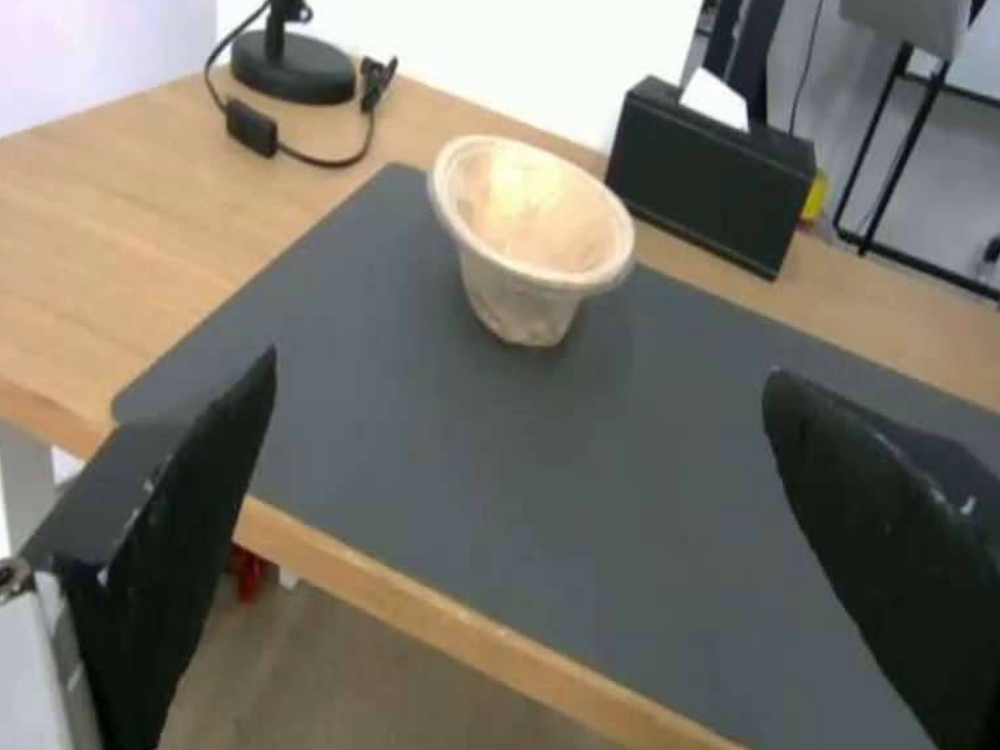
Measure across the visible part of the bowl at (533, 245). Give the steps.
True size ≈ 14.8 cm
Endpoints: (439, 153), (588, 299)
Apparent size = sqrt((588 - 439)^2 + (299 - 153)^2) = 209 px
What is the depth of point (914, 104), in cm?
240.5
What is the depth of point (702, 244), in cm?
67.4
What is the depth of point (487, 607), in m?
0.308
